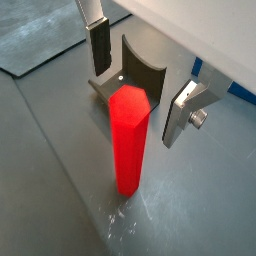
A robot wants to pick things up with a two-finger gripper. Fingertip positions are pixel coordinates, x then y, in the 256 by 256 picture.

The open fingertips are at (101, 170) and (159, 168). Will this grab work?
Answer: No

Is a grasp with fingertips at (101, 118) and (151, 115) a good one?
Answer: Yes

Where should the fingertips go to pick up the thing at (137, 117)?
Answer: [[100, 127], [155, 129]]

